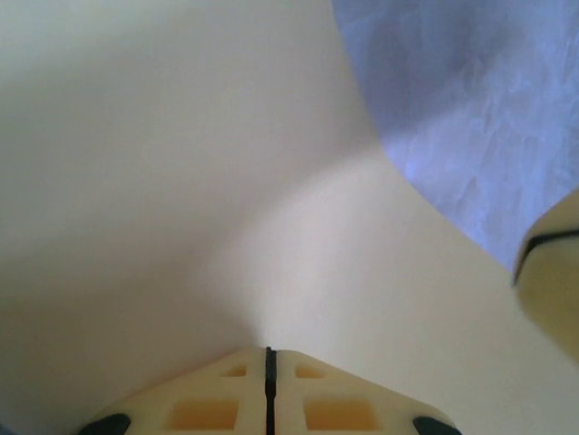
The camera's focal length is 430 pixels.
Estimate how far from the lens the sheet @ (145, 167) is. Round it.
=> 7 cm
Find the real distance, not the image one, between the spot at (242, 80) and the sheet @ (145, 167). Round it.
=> 3 cm
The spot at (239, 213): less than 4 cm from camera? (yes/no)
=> No
